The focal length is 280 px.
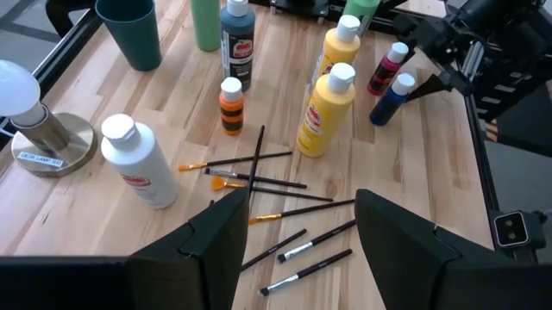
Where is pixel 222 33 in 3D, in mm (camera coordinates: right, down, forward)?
(-78, -177, 396)

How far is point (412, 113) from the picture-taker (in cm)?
51.9

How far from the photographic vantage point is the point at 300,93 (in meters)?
0.509

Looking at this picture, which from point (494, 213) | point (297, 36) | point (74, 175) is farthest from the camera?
point (297, 36)

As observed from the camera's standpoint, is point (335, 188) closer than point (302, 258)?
No

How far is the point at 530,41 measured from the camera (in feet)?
1.321

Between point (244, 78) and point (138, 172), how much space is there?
9.93 inches

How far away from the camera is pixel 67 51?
473mm

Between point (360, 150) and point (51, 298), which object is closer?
point (51, 298)

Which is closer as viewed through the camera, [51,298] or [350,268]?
[51,298]

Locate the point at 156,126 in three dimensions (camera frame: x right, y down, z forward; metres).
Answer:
(-0.192, -0.050, 0.441)

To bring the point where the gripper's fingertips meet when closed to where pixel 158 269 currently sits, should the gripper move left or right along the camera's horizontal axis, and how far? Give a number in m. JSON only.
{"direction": "left", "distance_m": 0.029}

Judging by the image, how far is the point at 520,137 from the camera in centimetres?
166.9

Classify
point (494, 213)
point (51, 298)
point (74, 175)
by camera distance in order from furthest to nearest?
point (494, 213), point (74, 175), point (51, 298)

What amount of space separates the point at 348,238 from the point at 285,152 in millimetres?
157

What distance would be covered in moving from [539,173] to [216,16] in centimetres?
193.8

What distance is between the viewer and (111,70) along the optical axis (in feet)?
1.584

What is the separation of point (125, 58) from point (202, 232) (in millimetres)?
536

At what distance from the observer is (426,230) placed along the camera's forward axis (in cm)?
7.1

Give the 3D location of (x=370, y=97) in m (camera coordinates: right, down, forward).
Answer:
(0.174, -0.113, 0.525)

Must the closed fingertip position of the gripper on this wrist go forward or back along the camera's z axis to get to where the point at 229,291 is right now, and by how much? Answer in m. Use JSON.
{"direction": "back", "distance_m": 0.028}

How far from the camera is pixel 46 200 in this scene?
14.42 inches

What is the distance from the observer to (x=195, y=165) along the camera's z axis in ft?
1.357

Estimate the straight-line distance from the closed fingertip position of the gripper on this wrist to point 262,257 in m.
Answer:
0.278

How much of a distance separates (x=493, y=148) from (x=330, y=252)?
171.0 centimetres

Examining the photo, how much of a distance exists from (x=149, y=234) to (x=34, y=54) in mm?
1814

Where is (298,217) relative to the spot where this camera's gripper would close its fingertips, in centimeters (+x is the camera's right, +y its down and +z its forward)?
(2.0, 6.6, 28.8)
